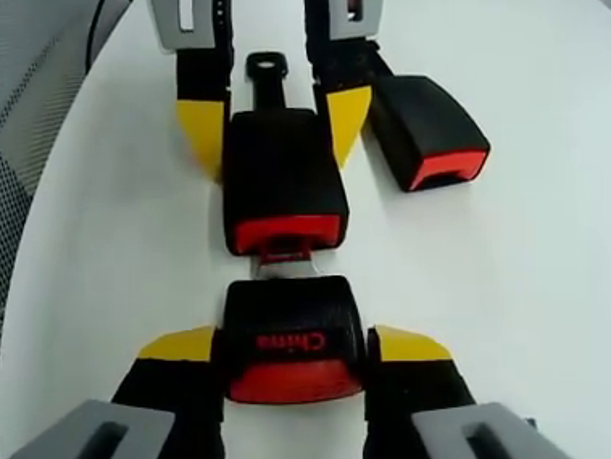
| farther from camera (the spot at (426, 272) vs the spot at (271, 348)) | the spot at (426, 272) |
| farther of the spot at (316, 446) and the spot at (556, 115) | the spot at (556, 115) |
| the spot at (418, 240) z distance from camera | 16.8 centimeters |
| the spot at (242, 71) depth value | 22.2 centimeters |
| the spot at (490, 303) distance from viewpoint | 15.3 centimeters |
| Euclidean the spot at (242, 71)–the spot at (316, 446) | 23.0 centimeters |
